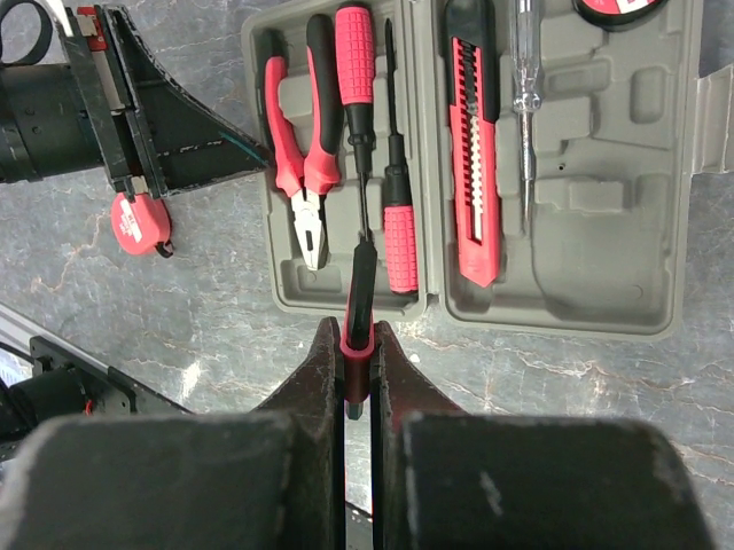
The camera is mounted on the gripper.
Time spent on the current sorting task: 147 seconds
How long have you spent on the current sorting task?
I have spent 147 seconds on the current sorting task.
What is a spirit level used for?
A spirit level is used to check whether a surface is perfectly horizontal or vertical.
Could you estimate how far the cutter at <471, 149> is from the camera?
The camera is 9.7 inches from the cutter at <471, 149>.
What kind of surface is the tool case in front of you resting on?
It is resting on a stone-like surface that looks like marble.
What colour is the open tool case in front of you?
Grey
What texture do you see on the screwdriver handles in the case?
A bumpy grid of small raised blocks
